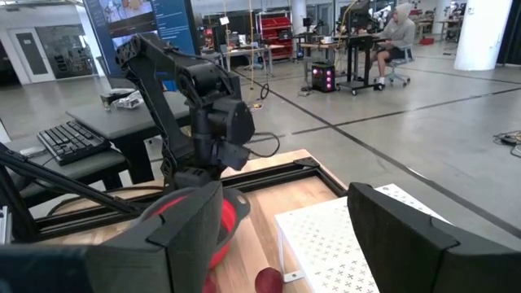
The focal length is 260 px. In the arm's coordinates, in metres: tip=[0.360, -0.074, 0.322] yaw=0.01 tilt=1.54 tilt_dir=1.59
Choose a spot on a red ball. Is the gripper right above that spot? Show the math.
Red ball: at (270, 279)
Going straight down, the gripper lands: below the image
Error right in the image ~ -0.023 m
Error up in the image ~ 0.213 m
Image right, in the arm's axes = (cos(yaw), sin(yaw)) = (cos(0.01), sin(0.01)) = (1.000, 0.010)
Image up, in the arm's axes = (-sin(yaw), cos(yaw)) = (-0.010, 1.000)
Move = error right * image right + error up * image up = -0.023 * (1.000, 0.010) + 0.213 * (-0.010, 1.000) = (-0.025, 0.213) m
Target = tip + move = (0.360, -0.074) + (-0.025, 0.213) = (0.335, 0.139) m
Length of the move = sqrt((-0.025)**2 + 0.213**2) = 0.214 m
Lined up (within 0.02 m)? 0.214 >= 0.02, so no
